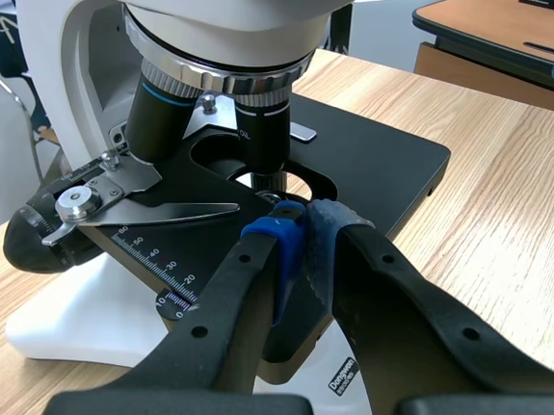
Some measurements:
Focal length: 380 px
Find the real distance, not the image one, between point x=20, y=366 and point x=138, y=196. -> approx. 24.3 cm
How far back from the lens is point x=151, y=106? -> approx. 14.8 cm
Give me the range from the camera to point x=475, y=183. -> approx. 44.4 cm
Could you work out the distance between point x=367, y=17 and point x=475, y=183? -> approx. 140.2 cm
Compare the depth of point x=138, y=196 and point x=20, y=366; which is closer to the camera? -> point x=138, y=196
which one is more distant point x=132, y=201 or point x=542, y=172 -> point x=542, y=172
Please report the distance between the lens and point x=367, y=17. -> approx. 160.8 cm
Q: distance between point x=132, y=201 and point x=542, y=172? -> approx. 47.8 cm
